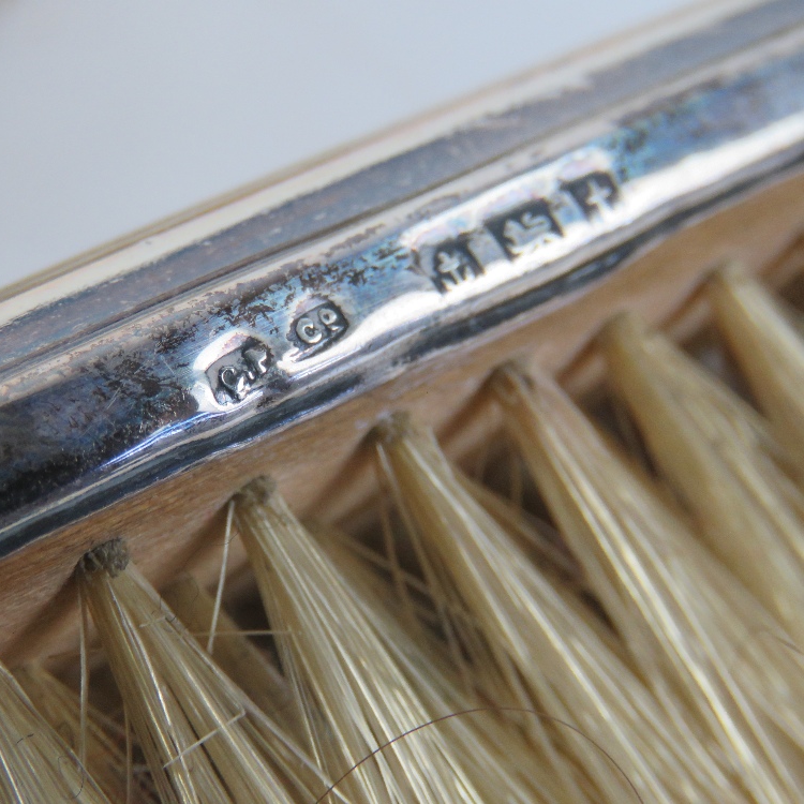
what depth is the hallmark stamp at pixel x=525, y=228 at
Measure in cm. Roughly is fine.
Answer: About 5 cm from the camera.
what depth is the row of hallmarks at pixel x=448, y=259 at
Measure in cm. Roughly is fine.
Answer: About 5 cm from the camera.
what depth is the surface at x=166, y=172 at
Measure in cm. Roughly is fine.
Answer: About 6 cm from the camera.
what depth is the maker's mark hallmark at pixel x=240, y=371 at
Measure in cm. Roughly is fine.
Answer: About 5 cm from the camera.
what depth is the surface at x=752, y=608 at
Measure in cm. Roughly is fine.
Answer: About 5 cm from the camera.
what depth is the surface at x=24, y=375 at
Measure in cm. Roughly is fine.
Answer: About 4 cm from the camera.
